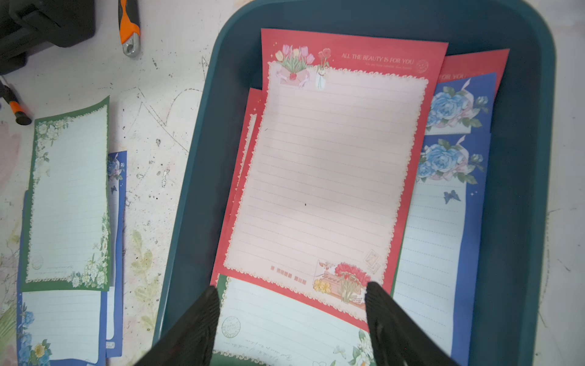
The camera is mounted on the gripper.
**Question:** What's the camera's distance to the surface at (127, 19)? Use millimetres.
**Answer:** 296 mm.

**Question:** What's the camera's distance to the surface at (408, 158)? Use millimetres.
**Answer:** 190 mm.

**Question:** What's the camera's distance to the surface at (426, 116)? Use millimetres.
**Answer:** 189 mm.

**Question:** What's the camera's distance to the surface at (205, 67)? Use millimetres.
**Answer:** 274 mm.

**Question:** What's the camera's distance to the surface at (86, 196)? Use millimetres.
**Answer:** 293 mm.

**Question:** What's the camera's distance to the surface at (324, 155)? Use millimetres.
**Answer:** 214 mm.

